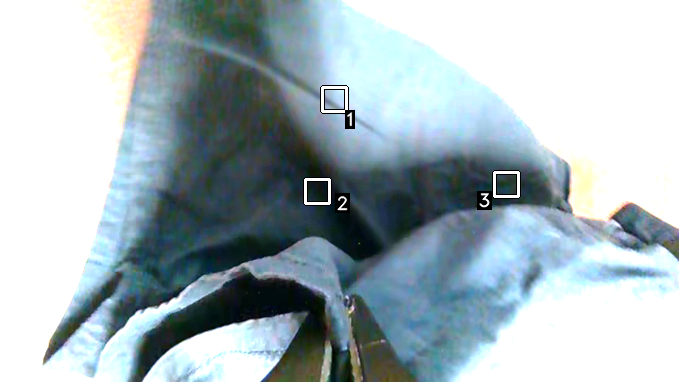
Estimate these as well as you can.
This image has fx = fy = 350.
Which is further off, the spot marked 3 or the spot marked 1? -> the spot marked 3
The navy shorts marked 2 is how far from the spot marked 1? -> approx. 6.9 centimetres
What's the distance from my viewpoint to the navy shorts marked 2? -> approx. 25.6 centimetres
